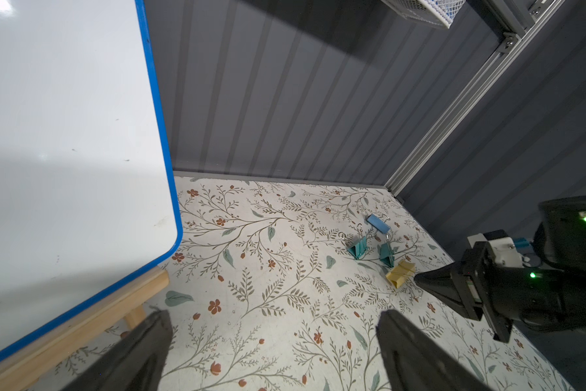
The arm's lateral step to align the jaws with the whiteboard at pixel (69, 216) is 0.13 m left.
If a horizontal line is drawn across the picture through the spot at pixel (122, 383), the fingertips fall above it.
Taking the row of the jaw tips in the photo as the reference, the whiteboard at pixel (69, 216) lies above it.
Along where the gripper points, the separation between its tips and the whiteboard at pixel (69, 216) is 0.06 m.
